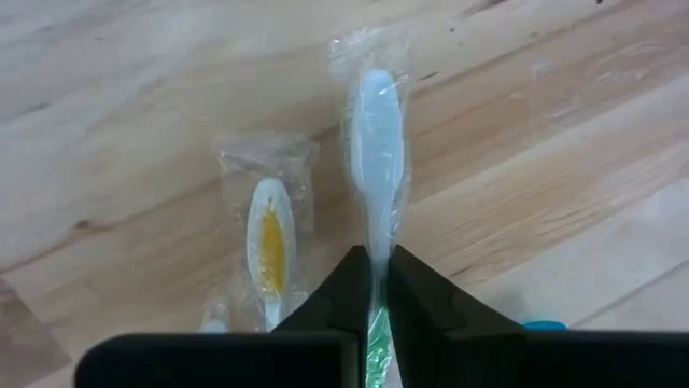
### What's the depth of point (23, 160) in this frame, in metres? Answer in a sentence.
Along the camera's viewing axis, point (23, 160) is 0.084 metres out.

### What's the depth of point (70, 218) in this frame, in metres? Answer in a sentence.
Along the camera's viewing axis, point (70, 218) is 0.090 metres out.

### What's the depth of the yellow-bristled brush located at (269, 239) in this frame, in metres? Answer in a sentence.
Along the camera's viewing axis, the yellow-bristled brush located at (269, 239) is 0.105 metres out.

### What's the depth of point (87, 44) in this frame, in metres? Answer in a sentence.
Along the camera's viewing axis, point (87, 44) is 0.082 metres out.

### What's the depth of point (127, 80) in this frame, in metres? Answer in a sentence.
Along the camera's viewing axis, point (127, 80) is 0.086 metres out.

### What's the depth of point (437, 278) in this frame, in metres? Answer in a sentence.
Along the camera's viewing axis, point (437, 278) is 0.081 metres out.

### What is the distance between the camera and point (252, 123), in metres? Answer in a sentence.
In camera coordinates, point (252, 123) has a depth of 0.096 metres.

